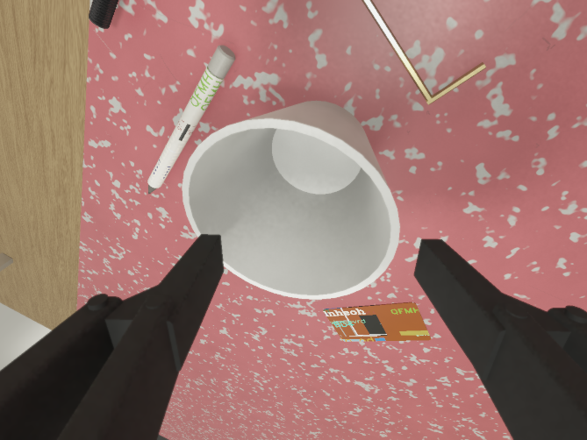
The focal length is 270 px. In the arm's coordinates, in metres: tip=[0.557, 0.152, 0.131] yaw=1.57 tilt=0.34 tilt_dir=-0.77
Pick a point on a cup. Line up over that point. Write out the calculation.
Cup: pixel (295, 202)
Spot straight below the gripper: (340, 172)
Offset right in the picture ~ -0.026 m
Offset up in the picture ~ -0.020 m
Picture right, in the arm's axes = (cos(yaw), sin(yaw)) = (cos(1.57), sin(1.57)) = (0.001, 1.000)
Picture up, in the arm's axes = (-sin(yaw), cos(yaw)) = (-1.000, 0.001)
Move = offset right * picture right + offset up * picture up = -0.026 * (0.001, 1.000) + (-0.020) * (-1.000, 0.001) = (0.020, -0.026) m
Target = tip + move = (0.557, 0.152) + (0.020, -0.026) = (0.577, 0.126) m
Length of the move = sqrt(0.020**2 + (-0.026)**2) = 0.033 m
Lined up already (within 0.02 m)? 0.033 >= 0.02, so no
